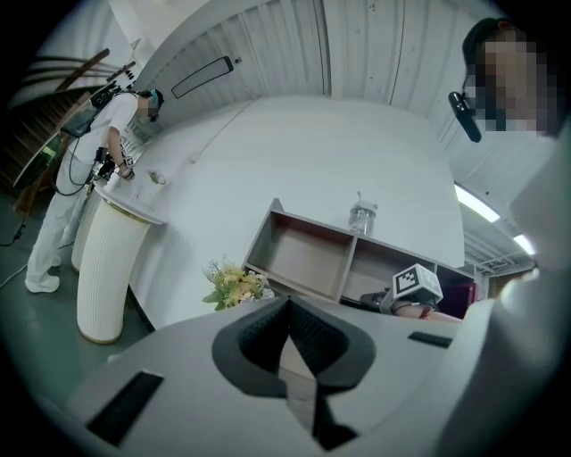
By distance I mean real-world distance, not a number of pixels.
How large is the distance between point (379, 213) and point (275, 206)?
0.465 metres

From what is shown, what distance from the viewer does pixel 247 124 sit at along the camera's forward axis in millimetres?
1047

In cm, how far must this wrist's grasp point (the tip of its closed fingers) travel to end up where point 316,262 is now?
42.4

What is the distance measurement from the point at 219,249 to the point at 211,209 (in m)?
0.268

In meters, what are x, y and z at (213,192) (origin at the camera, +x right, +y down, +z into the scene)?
(-0.461, -0.239, 0.783)

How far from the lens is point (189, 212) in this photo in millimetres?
768

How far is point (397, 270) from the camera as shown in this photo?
1.425 feet

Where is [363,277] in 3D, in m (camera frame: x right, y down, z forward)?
(0.297, 0.182, 0.459)

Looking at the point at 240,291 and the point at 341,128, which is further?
the point at 341,128

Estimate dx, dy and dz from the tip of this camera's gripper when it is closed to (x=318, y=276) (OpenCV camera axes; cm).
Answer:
(11.8, 12.5, 38.2)

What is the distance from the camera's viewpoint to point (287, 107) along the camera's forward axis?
3.455ft

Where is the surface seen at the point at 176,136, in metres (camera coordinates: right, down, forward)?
(-1.722, -1.472, 1.504)

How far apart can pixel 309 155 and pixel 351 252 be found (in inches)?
24.52

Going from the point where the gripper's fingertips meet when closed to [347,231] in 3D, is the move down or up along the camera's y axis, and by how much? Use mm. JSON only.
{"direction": "up", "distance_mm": 47}

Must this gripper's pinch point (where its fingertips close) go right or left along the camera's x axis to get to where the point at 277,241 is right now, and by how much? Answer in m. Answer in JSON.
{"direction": "left", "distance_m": 0.047}

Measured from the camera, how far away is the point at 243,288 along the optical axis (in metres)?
0.323

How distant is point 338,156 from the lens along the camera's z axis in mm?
694

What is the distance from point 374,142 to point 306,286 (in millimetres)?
952

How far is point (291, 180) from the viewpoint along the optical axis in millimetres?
689

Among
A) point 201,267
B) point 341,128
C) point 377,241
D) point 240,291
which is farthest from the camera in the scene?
point 341,128

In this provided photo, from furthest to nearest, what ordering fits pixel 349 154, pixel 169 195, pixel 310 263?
pixel 169 195 → pixel 349 154 → pixel 310 263

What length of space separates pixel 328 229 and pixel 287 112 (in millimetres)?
1240

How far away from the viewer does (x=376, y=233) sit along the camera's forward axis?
510mm

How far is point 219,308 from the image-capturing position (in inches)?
10.41

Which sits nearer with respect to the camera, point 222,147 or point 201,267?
point 201,267

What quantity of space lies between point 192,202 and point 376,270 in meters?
1.103

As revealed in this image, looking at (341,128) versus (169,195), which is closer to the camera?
(341,128)
